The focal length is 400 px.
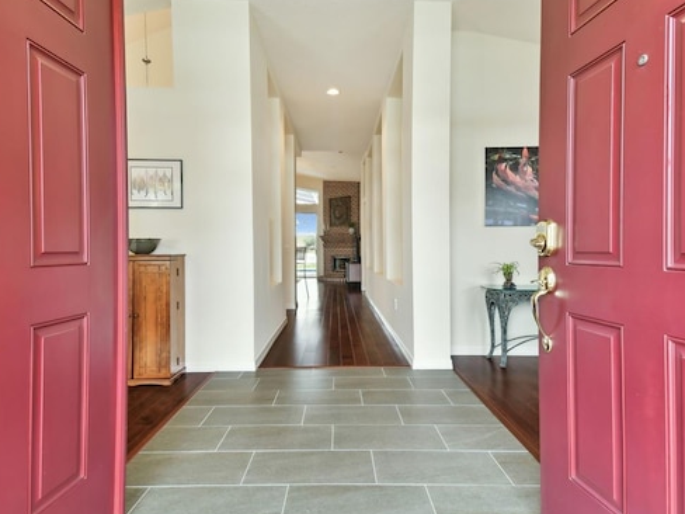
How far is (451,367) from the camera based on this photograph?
3.31 m

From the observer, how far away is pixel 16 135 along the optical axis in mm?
985

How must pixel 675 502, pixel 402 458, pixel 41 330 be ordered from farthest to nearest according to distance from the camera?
pixel 402 458 > pixel 41 330 > pixel 675 502

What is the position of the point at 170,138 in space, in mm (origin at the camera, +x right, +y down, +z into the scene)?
(-1438, -992, 3292)

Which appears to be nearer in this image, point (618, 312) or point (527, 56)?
point (618, 312)

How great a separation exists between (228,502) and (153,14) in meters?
4.16

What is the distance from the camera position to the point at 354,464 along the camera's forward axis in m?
1.85

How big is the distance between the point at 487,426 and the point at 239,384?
1.74m

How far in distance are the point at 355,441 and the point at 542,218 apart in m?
1.42

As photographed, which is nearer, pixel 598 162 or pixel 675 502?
pixel 675 502

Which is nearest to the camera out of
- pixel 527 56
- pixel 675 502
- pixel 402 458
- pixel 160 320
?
pixel 675 502

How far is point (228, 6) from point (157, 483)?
11.1 feet

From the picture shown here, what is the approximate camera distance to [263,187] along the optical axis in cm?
390

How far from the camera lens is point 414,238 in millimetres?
3322

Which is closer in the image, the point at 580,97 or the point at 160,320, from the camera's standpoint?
the point at 580,97

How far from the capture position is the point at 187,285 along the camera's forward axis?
332 centimetres

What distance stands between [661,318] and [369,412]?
1803 mm

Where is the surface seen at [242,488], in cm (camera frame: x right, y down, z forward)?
(-42, 96, 167)

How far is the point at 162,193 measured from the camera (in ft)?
10.8

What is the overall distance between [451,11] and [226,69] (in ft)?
6.34

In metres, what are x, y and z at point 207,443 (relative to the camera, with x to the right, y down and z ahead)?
(-0.70, 0.95, 2.06)

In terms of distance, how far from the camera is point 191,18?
3220 mm

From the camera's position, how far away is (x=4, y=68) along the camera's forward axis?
95 centimetres
